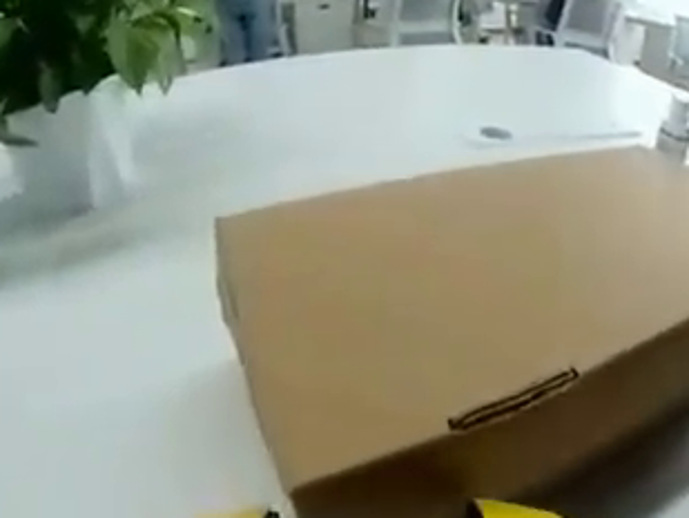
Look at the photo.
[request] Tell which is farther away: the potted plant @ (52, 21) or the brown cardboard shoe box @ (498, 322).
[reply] potted plant
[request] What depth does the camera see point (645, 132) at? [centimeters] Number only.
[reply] 58.4
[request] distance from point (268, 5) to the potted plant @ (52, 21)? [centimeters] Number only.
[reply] 253.8
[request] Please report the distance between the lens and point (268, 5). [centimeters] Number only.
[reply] 249.4
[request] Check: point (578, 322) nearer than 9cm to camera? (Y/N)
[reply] N.
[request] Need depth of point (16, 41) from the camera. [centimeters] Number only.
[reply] 30.4
